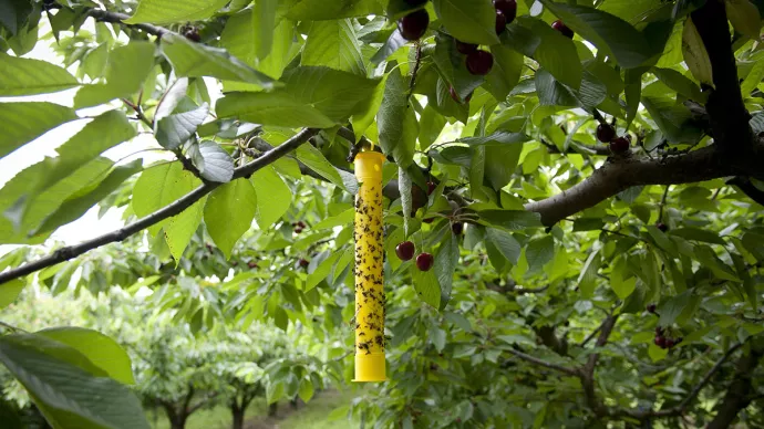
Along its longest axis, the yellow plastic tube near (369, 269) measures 11.3 inches.
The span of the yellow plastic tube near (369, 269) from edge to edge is 1.3 inches.
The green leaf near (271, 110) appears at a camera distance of 29.1 inches.
